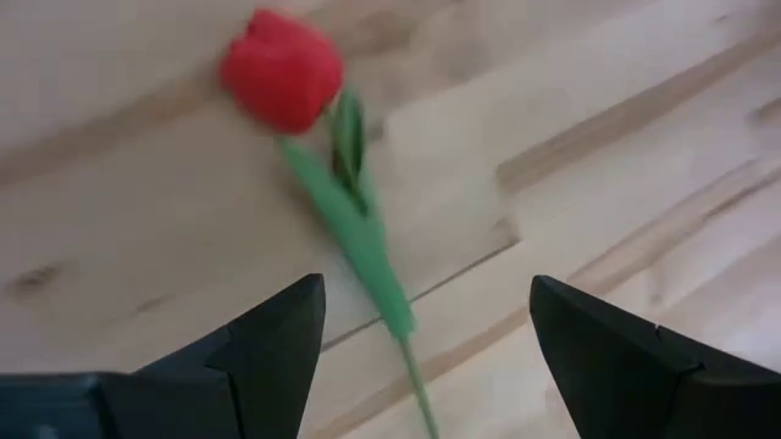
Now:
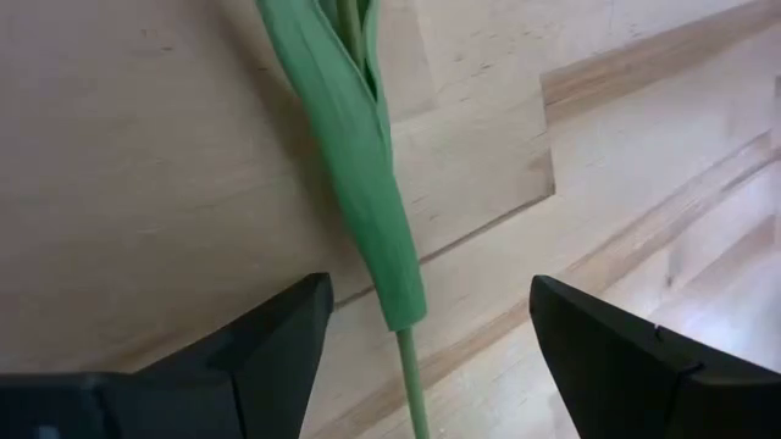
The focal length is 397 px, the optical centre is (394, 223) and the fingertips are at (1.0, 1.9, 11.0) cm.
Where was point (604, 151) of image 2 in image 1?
[563, 205]
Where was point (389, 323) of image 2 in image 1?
[392, 332]
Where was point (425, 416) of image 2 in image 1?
[429, 402]
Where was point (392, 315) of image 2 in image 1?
[393, 324]
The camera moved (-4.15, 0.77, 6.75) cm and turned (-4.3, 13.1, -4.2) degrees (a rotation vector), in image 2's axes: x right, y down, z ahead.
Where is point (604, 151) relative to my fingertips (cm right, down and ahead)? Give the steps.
Match in image 1: (563, 205)
Lens distortion: small
Corrected for the turn = (563, 205) rotated by (4.3, -13.1, 4.2) degrees = (466, 186)
Parallax in x = 466 - 604 = -138 px
Pixels from centre = 466 - 394 = 72 px
Depth = (focal length * move right - pixels from centre * move ahead) / parallax = (397 * (-4.15) - 72 * 6.75) / (-138) = (-1647.55 - 486) / (-138) = -2133.55 / (-138) = 15.5 cm
Right of the camera = (x - centre x) * depth / focal length = (604 - 394) * 15.5 / 397 = 8.2 cm
Down from the camera = (y - centre y) * depth / focal length = (151 - 223) * 15.5 / 397 = -2.8 cm
Offset = (right, down, depth) - fingertips = (8.2, -2.8, 15.5) - (1.0, 1.9, 11.0) = (7.2, -4.7, 4.5) cm
Between the fingers? no
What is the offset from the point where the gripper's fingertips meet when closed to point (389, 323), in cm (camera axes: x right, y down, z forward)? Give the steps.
Match in image 1: (392, 332)
Lens distortion: small
Corrected for the turn = (392, 332) rotated by (4.3, -13.1, 4.2) degrees = (293, 299)
Parallax in x = 293 - 389 = -96 px
Pixels from centre = 293 - 394 = -101 px
Depth = (focal length * move right - pixels from centre * move ahead) / parallax = (397 * (-4.15) - (-101) * 6.75) / (-96) = (-1647.55 - (-681.75)) / (-96) = -965.8 / (-96) = 10.1 cm
Right of the camera = (x - centre x) * depth / focal length = (389 - 394) * 10.1 / 397 = -0.1 cm
Down from the camera = (y - centre y) * depth / focal length = (323 - 223) * 10.1 / 397 = 2.5 cm
Offset = (right, down, depth) - fingertips = (-0.1, 2.5, 10.1) - (1.0, 1.9, 11.0) = (-1.1, 0.6, -0.9) cm
Between the fingers? yes
